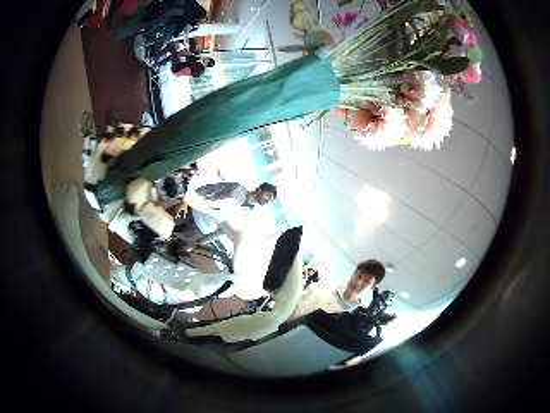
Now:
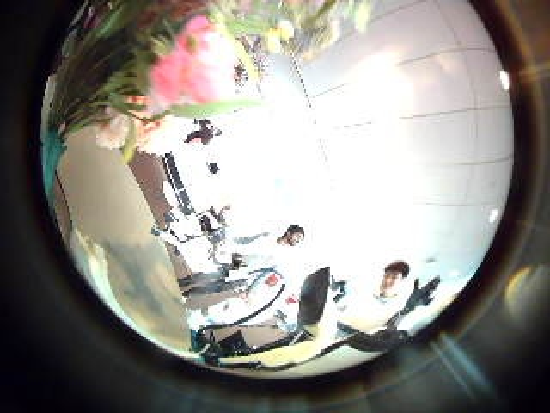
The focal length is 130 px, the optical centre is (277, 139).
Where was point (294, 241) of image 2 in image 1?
[264, 200]
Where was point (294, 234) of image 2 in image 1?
[265, 193]
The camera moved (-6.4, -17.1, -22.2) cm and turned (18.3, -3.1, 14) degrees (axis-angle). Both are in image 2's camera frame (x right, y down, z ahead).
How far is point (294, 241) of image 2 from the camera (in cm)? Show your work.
Match in image 1: (264, 200)
Lens distortion: too large to triangulate
Depth by eye: about 119.2 cm
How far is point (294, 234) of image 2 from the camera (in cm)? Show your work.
Match in image 1: (265, 193)
Lens distortion: too large to triangulate
Depth by eye: about 124.9 cm
